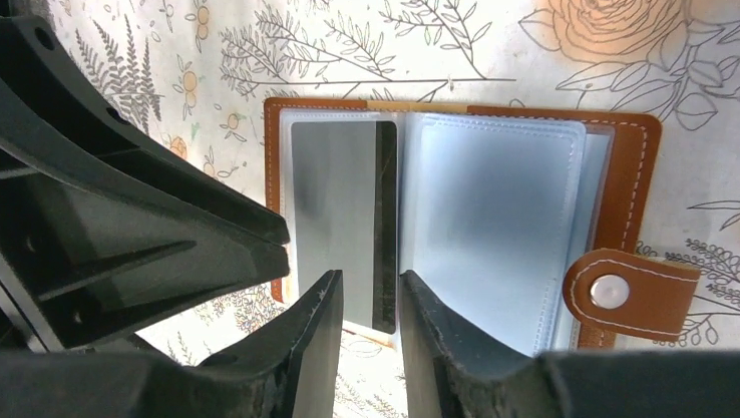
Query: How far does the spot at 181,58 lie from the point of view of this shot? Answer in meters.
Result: 0.250 metres
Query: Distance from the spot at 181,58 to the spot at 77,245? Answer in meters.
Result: 0.146 metres
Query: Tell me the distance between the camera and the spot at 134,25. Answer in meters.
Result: 0.273 metres
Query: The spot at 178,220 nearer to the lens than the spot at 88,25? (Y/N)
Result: Y
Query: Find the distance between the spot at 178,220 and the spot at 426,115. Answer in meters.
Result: 0.093 metres
